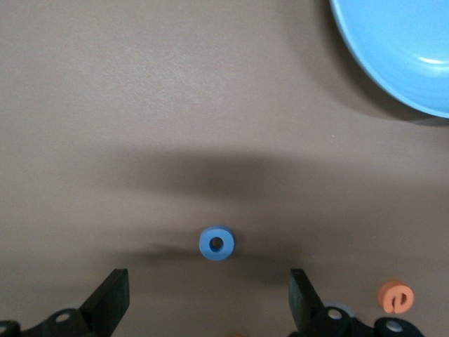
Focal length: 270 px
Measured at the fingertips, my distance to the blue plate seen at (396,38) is 7.8 in.
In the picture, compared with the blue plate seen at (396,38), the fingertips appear lower.
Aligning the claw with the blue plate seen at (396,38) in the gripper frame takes 4.9 in right and 5.9 in up.
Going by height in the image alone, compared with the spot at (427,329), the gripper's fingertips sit higher.
